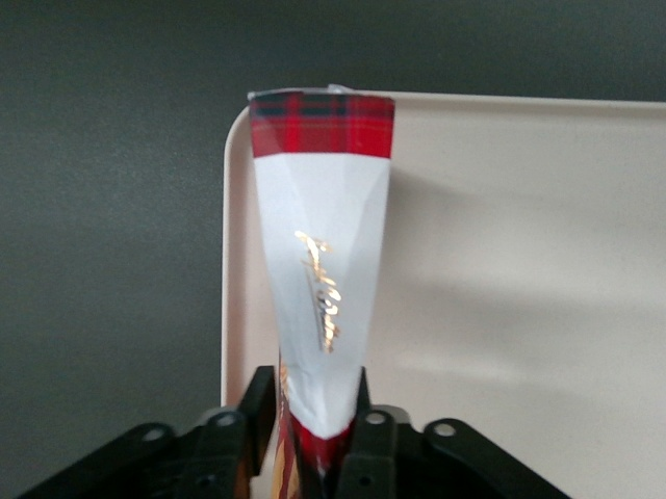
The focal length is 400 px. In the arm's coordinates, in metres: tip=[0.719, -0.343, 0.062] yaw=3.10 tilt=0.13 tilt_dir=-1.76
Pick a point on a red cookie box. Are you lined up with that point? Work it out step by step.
Red cookie box: pixel (322, 261)
Where the gripper would land: (306, 384)
Gap right in the picture ≈ 0.008 m
Gap up in the picture ≈ 0.052 m
Picture right, in the arm's axes = (cos(yaw), sin(yaw)) = (cos(3.10), sin(3.10)) = (-0.999, 0.042)
Picture up, in the arm's axes = (-sin(yaw), cos(yaw)) = (-0.042, -0.999)
Move = gap right × picture right + gap up × picture up = 0.008 × (-0.999, 0.042) + 0.052 × (-0.042, -0.999) = (-0.010, -0.052) m
Goal = tip + move = (0.719, -0.343) + (-0.010, -0.052) = (0.709, -0.395) m
Distance to move = √((-0.010)² + (-0.052)²) = 0.053 m
Lined up (within 0.02 m)? 0.053 ≥ 0.02, so no
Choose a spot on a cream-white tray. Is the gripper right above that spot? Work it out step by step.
Cream-white tray: pixel (520, 312)
Where the gripper would land: (306, 384)
Gap right in the picture ≈ 0.113 m
Gap up in the picture ≈ 0.019 m
Picture right, in the arm's axes = (cos(yaw), sin(yaw)) = (cos(3.10), sin(3.10)) = (-0.999, 0.042)
Picture up, in the arm's axes = (-sin(yaw), cos(yaw)) = (-0.042, -0.999)
Move = gap right × picture right + gap up × picture up = 0.113 × (-0.999, 0.042) + 0.019 × (-0.042, -0.999) = (-0.114, -0.014) m
Goal = tip + move = (0.719, -0.343) + (-0.114, -0.014) = (0.605, -0.357) m
Distance to move = √((-0.114)² + (-0.014)²) = 0.115 m
Lined up (within 0.02 m)? 0.115 ≥ 0.02, so no
